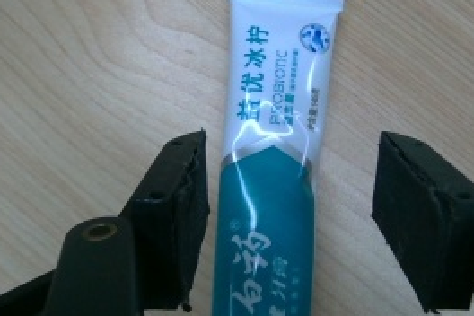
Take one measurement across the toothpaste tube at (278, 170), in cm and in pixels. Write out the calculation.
Physical span ≈ 3.1 cm
Edges: (224, 167), (313, 172)
Apparent span = sqrt((313 - 224)^2 + (172 - 167)^2) = 89 px
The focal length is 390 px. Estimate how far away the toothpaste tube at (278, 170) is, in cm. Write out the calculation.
Depth = focal length * physical span / apparent span = 390 * 3.1 / 89 = 13.6 cm
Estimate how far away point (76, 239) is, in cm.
6.5
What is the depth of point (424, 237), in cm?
7.5
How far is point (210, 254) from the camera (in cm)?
14.6
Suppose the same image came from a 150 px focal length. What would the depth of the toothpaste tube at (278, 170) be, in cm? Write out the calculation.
Depth = focal length * physical span / apparent span = 150 * 3.1 / 89 = 5.2 cm
